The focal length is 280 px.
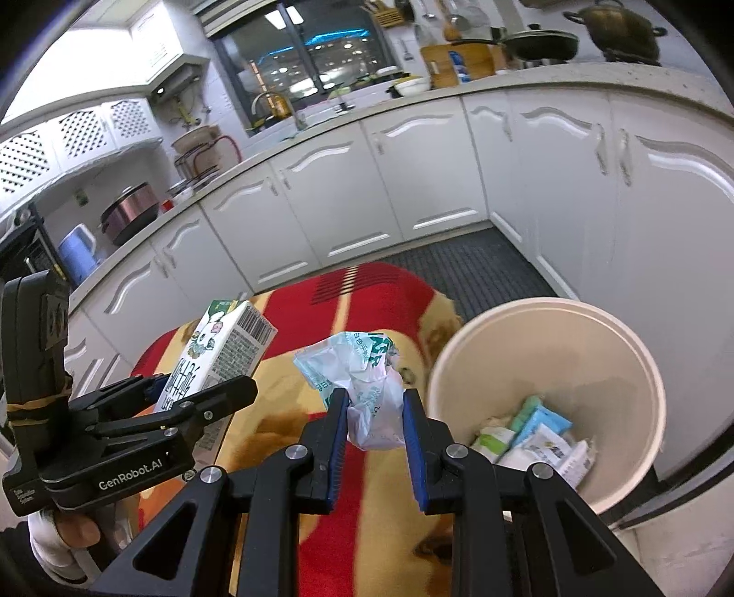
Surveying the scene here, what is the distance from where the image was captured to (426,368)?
29.9cm

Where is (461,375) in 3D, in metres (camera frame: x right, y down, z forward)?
(0.111, 0.059, 0.325)

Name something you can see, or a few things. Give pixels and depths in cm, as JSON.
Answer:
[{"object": "bin", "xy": [546, 317], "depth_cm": 31.1}, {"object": "wrapper", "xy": [363, 386], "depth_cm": 12.7}]

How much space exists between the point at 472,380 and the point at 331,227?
1173mm

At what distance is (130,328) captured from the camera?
0.710m

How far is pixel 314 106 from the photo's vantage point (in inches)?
50.80

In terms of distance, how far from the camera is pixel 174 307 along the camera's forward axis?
948 mm

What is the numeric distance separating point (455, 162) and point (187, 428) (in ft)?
4.458

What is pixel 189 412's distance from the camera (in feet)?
0.363

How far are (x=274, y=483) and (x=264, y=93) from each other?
1799mm

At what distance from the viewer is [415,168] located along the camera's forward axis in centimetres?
112.8

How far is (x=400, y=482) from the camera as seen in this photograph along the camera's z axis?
0.167 metres

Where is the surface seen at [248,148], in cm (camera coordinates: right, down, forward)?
(-78.1, -115.4, 145.3)

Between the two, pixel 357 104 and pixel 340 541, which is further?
pixel 357 104

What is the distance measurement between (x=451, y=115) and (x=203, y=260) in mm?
1325

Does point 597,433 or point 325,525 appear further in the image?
point 597,433

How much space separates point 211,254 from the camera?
1.247m

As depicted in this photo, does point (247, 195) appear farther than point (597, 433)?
Yes
